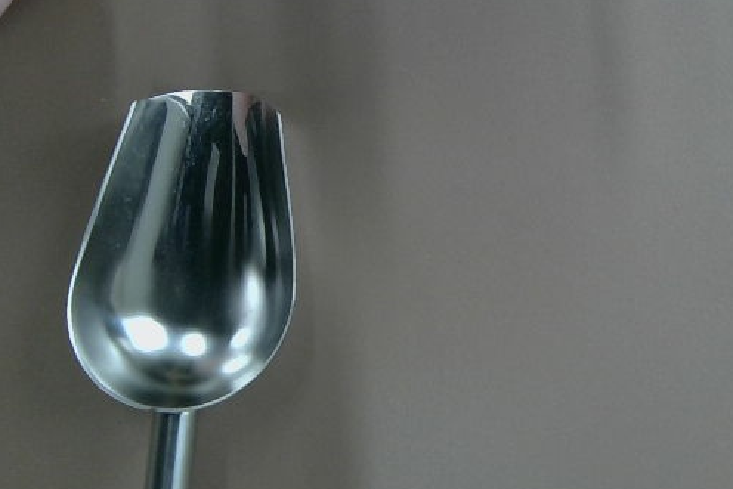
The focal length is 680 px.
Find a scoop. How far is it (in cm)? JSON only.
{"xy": [182, 294], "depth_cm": 30.9}
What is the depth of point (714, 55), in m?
0.346
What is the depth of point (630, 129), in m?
0.344
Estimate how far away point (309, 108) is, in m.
0.341
